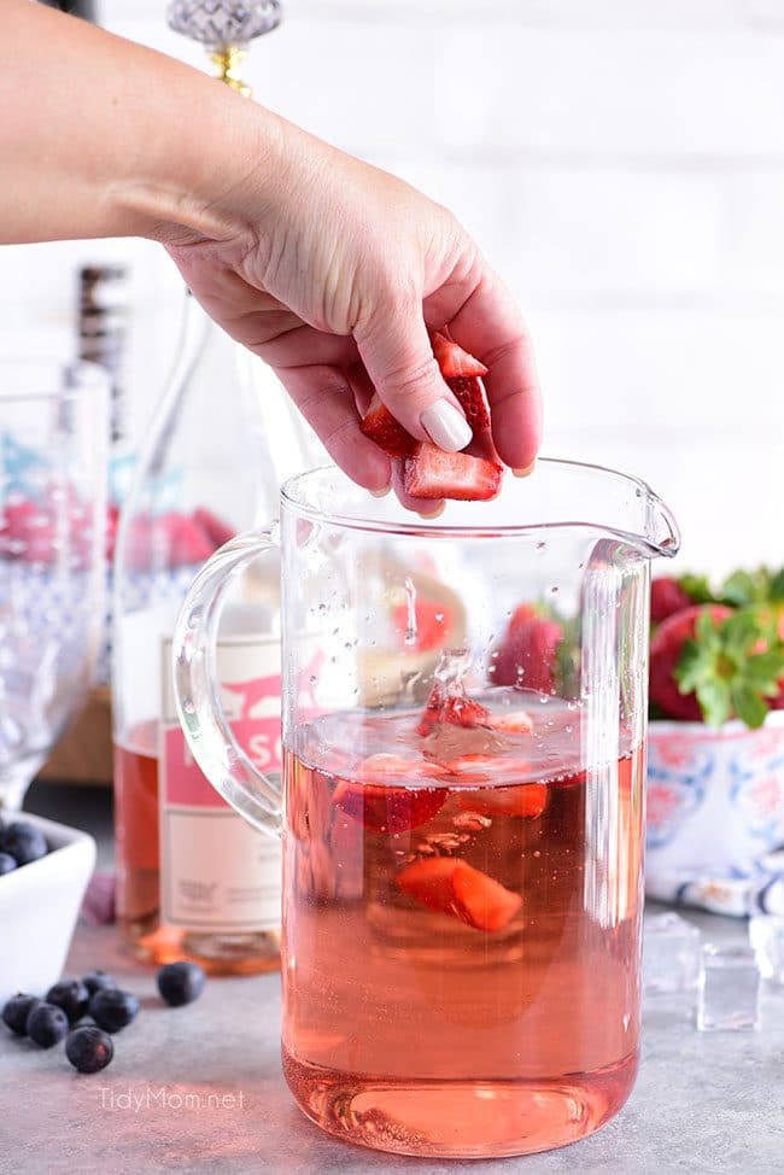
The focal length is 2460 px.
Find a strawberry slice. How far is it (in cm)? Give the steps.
Pixel: (460, 892)
Edge pixels: (402, 870), (515, 913)
Size in the image = sqrt((515 - 402)^2 + (913 - 870)^2) = 121 px
Actual size ≈ 4.0 cm
Distance from the camera = focal length * actual size / size in the image = 2460 * 4.0 / 121 = 81.3 cm
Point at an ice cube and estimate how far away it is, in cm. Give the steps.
Pixel: (727, 989)
Edge pixels: (726, 1030), (730, 946)
Size in the image = sqrt((730 - 726)^2 + (1030 - 946)^2) = 84 px
Actual size ≈ 3.3 cm
Distance from the camera = focal length * actual size / size in the image = 2460 * 3.3 / 84 = 96.6 cm
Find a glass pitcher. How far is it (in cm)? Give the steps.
Pixel: (454, 804)
Edge pixels: (449, 504), (463, 1156)
Size in the image = sqrt((463 - 449)^2 + (1156 - 504)^2) = 652 px
Actual size ≈ 21.9 cm
Distance from the camera = focal length * actual size / size in the image = 2460 * 21.9 / 652 = 82.6 cm
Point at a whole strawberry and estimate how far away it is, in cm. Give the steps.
Pixel: (528, 652)
Edge pixels: (521, 687), (534, 611)
Size in the image = sqrt((534 - 521)^2 + (687 - 611)^2) = 77 px
Actual size ≈ 2.6 cm
Distance from the camera = focal length * actual size / size in the image = 2460 * 2.6 / 77 = 83.1 cm
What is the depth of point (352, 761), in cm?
82.6
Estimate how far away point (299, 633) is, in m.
0.855
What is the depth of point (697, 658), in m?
1.094
